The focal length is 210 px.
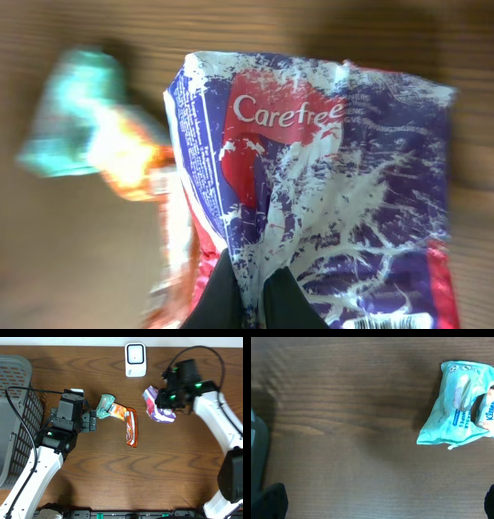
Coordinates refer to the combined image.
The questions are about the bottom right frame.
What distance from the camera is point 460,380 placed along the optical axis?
23.4cm

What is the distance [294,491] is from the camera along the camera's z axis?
0.27m

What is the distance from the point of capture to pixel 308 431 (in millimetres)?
290

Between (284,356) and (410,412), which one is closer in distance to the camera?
(410,412)

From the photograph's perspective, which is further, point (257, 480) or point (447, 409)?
point (257, 480)

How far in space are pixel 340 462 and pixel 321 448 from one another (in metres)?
0.03

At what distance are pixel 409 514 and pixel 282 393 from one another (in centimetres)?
24.0

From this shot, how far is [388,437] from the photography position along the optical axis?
272mm

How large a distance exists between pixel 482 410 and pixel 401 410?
98 mm

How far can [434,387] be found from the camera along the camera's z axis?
10.95 inches

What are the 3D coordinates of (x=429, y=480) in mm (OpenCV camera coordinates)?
(70, 64, 253)

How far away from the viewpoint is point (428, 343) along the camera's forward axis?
0.965 ft

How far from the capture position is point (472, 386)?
0.23 metres

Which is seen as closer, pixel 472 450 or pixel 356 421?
pixel 472 450

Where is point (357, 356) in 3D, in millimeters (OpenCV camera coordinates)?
(-21, -105, 305)

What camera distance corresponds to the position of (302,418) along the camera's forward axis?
0.969ft

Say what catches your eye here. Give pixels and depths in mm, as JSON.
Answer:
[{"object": "teal packet", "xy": [456, 405], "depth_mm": 226}]

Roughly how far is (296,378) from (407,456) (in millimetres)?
196
